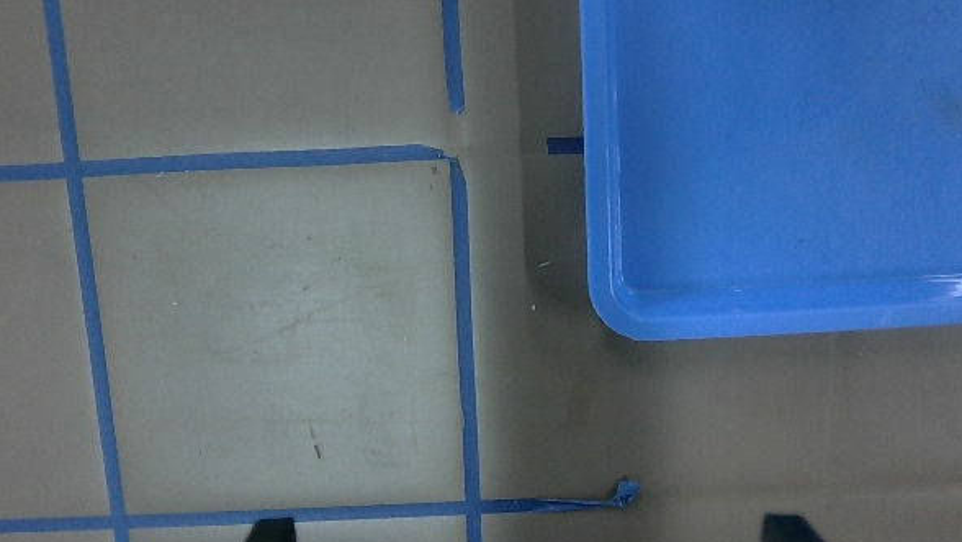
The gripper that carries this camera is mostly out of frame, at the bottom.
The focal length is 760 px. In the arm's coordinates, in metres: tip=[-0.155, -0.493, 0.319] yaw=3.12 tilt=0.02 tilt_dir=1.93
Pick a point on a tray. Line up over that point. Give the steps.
Tray: pixel (787, 20)
Where the gripper would land: (493, 275)
Error right in the picture: about 0.179 m
Error up in the picture: about 0.153 m
Picture right, in the arm's axes = (cos(yaw), sin(yaw)) = (cos(3.12), sin(3.12)) = (-1.000, 0.022)
Picture up, in the arm's axes = (-sin(yaw), cos(yaw)) = (-0.022, -1.000)
Move = error right * picture right + error up * picture up = 0.179 * (-1.000, 0.022) + 0.153 * (-0.022, -1.000) = (-0.182, -0.149) m
New position = tip + move = (-0.155, -0.493) + (-0.182, -0.149) = (-0.337, -0.642) m
Length of the move = sqrt((-0.182)^2 + (-0.149)^2) = 0.235 m
Lined up before the move (within 0.02 m)? 0.235 >= 0.02, so no
